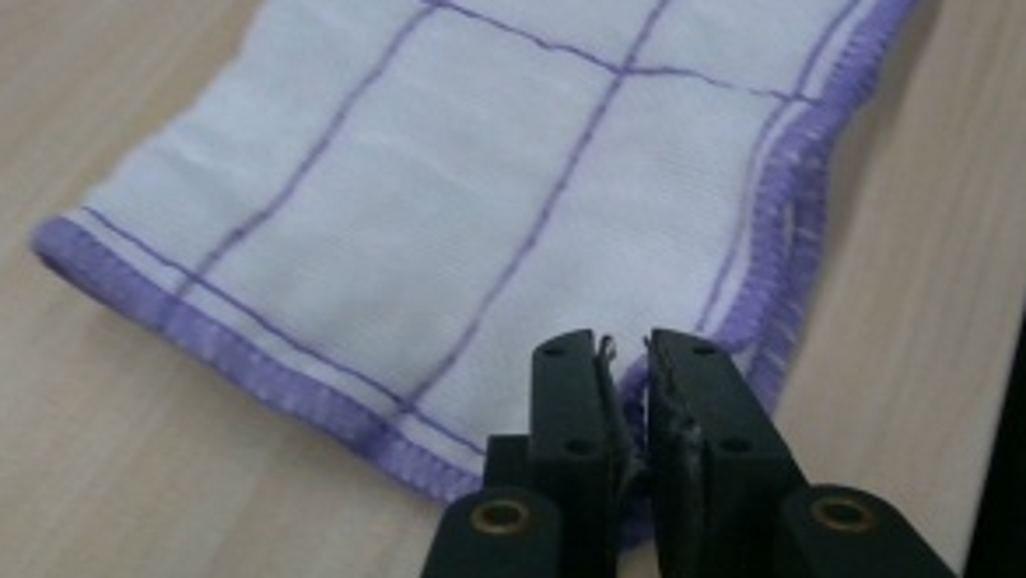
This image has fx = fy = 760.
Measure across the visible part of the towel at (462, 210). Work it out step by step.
Actual size ≈ 13.2 cm
Edges: (78, 210), (821, 210)
Apparent size = 821 − 78 = 743 px
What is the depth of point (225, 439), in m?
0.136
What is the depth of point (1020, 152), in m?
0.147
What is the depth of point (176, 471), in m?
0.134
